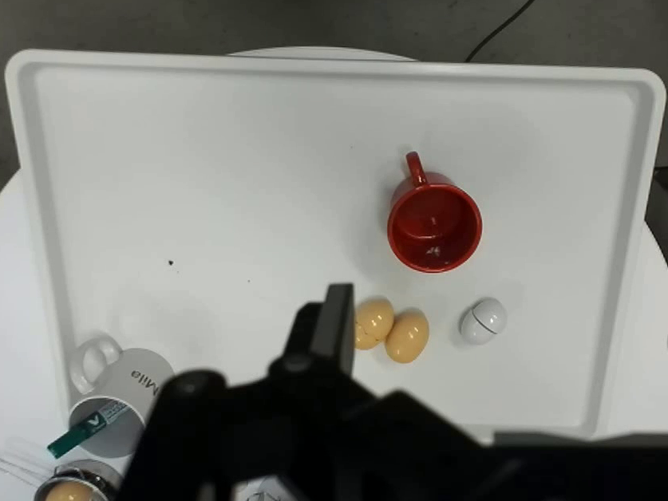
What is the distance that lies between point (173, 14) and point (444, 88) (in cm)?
106.2

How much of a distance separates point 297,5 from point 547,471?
4.762 ft

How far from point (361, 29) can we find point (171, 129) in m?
0.894

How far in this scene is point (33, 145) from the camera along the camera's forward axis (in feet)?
2.132

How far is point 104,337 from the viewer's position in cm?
73.4

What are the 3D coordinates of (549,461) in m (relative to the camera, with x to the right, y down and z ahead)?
(0.034, 0.033, 0.090)

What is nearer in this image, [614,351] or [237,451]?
[237,451]

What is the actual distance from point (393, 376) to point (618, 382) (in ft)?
0.902

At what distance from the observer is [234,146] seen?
24.85 inches

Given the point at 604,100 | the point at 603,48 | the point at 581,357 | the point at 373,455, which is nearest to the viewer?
the point at 373,455

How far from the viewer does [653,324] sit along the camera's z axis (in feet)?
2.148

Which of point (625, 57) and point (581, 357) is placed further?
point (625, 57)

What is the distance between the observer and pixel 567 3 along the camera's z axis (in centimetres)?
129.3

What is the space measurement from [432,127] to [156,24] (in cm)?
108.4

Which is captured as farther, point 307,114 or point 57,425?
point 57,425

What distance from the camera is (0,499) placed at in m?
0.848

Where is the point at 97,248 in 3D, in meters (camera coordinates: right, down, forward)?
(-0.263, -0.003, 0.693)

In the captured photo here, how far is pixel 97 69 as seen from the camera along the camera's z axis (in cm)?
62.3

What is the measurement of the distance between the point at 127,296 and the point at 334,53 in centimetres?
36.5

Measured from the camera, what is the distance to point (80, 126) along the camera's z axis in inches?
25.42

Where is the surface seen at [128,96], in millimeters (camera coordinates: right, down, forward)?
(-209, -158, 627)

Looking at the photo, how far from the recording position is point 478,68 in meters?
0.566

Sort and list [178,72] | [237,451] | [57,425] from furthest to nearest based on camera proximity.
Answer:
[57,425]
[178,72]
[237,451]
